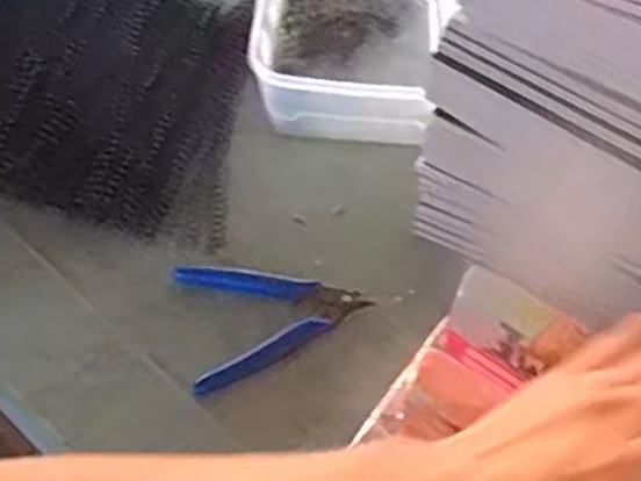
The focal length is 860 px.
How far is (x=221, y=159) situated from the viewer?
619mm

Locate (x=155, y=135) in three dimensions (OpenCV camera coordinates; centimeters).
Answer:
(-11.8, -7.5, 62.2)

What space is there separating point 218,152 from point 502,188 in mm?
204

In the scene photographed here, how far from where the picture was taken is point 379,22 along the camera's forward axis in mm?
694

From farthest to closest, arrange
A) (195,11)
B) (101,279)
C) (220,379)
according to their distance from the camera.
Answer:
1. (195,11)
2. (101,279)
3. (220,379)

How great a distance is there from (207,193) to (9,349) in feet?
0.53

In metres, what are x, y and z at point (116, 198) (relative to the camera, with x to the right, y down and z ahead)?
(-0.139, -0.029, 0.596)

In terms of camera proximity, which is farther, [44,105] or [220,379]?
[44,105]

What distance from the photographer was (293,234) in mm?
590

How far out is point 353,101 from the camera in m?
0.59

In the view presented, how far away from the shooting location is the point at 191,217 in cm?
58.9

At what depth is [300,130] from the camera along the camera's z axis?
2.044 feet

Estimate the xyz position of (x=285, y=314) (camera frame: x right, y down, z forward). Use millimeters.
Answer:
(-22, 46, 539)

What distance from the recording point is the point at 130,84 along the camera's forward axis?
63.4cm

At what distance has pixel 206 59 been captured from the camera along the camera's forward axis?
65.7cm

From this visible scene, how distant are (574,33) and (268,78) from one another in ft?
0.78

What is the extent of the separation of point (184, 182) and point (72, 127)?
3.44 inches

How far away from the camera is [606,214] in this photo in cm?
55.5

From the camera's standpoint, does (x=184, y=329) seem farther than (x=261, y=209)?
No

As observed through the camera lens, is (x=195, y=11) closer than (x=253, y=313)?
No

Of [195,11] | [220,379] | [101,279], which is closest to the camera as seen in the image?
[220,379]

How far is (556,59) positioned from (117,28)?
0.34 meters

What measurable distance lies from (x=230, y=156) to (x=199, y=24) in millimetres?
117
